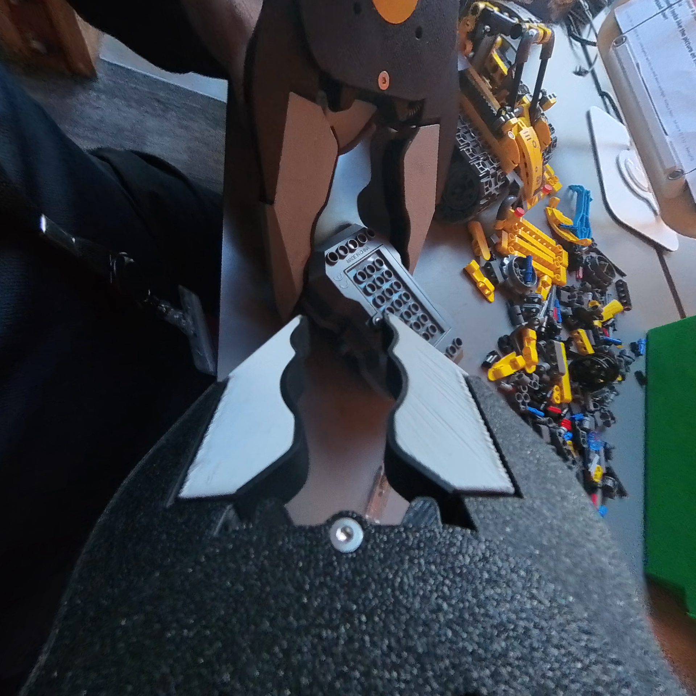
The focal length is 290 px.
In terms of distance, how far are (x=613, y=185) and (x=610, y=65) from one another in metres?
0.14

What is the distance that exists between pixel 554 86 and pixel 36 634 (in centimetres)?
76.1

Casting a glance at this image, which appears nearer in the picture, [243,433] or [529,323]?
[243,433]

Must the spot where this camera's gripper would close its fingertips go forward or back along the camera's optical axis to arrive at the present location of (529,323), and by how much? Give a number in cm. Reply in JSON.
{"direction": "forward", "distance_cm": 8.8}

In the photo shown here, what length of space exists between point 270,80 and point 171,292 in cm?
13.6

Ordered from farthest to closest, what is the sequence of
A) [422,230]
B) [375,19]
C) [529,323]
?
[529,323]
[422,230]
[375,19]

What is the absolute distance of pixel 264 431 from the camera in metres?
0.08

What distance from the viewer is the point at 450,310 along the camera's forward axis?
9.08 inches

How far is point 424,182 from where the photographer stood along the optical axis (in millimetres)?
160

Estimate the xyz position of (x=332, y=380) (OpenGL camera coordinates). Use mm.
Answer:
(-9, -19, -176)

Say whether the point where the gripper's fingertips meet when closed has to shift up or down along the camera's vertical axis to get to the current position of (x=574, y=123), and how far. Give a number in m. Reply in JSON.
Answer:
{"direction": "up", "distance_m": 0.316}

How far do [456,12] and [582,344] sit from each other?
278mm

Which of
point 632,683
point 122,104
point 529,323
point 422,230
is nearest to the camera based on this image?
point 632,683

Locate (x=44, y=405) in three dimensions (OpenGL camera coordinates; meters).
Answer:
(-0.119, -0.023, -0.115)

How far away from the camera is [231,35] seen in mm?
139

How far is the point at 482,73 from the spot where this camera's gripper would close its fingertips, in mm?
231

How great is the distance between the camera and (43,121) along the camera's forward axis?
0.13 meters

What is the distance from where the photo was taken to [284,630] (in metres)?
0.04

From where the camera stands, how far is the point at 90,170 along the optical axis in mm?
154

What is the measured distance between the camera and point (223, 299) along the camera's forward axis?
0.533 feet

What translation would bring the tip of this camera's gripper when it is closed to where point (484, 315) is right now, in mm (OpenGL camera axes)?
(115, 13, -92)

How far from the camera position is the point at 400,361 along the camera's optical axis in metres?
0.10

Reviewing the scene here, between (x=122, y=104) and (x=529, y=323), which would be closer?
(x=529, y=323)

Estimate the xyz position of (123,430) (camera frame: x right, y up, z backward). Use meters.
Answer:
(-0.115, -0.042, -0.149)

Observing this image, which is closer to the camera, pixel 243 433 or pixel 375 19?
pixel 243 433

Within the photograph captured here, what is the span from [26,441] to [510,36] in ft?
1.15

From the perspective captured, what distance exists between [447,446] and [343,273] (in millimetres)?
104
